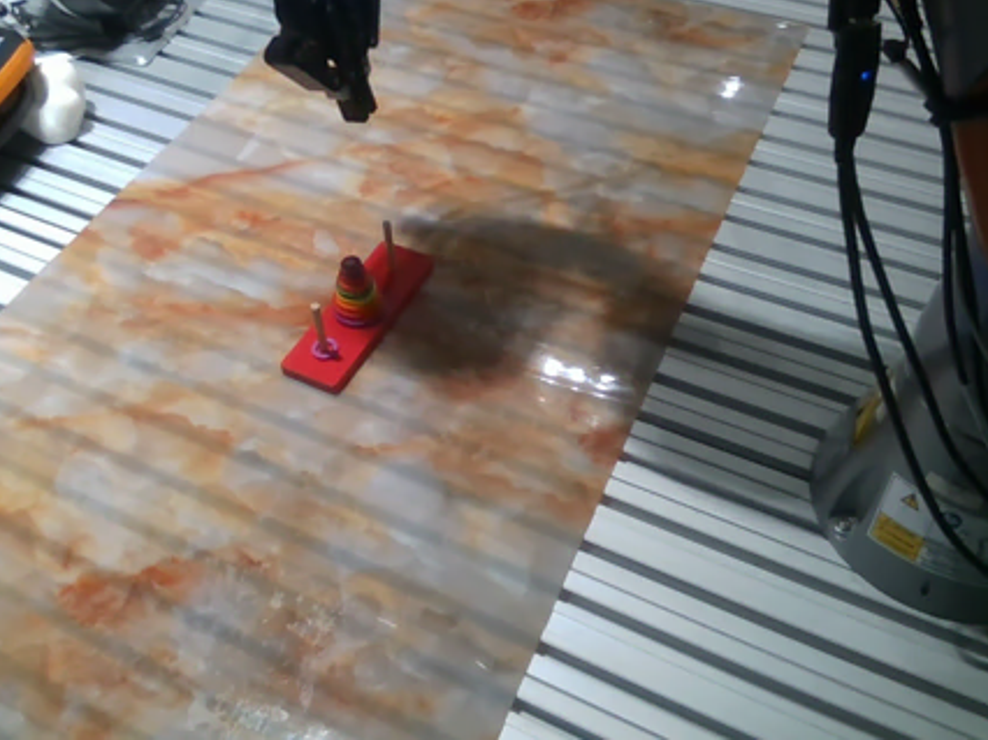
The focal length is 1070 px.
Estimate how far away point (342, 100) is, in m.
0.814
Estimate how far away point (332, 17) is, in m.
0.765
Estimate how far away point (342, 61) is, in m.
0.794
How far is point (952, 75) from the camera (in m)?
0.511
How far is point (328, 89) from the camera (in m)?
0.785
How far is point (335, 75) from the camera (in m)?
0.797
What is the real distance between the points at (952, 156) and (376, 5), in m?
0.459
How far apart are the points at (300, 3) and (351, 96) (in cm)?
9.1
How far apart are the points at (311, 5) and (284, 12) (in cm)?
2.0
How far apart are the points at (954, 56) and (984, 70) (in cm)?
1.8
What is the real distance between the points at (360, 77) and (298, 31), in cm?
8.2
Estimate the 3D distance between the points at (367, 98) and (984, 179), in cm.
48.2
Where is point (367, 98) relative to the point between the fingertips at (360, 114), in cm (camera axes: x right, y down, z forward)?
0.6, -1.2, -0.4
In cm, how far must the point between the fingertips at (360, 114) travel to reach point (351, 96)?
3.0
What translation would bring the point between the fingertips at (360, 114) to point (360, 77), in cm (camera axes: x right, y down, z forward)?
0.2, -2.6, -1.7
